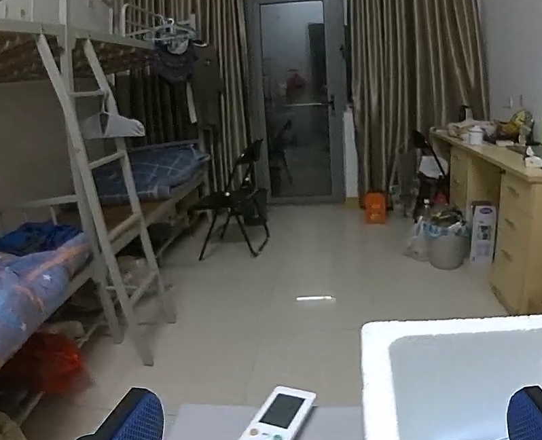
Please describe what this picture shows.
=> The picture shows a dormitory-style room with metal bunk beds on the left, a wooden desk on the right, a door flanked by curtains at the back, and a remote control and a white box in the foreground.
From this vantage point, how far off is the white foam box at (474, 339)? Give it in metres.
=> 0.26
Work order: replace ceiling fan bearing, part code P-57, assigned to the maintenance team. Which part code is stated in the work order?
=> P-57
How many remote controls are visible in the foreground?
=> There is one remote control in the foreground.
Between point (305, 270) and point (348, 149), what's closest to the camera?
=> point (305, 270)
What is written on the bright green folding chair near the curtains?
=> The folding chair is black, not green.
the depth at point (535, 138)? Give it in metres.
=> 2.41
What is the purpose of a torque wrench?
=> A torque wrench is used to tighten a fastener to a specified torque.
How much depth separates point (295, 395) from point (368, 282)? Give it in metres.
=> 1.92
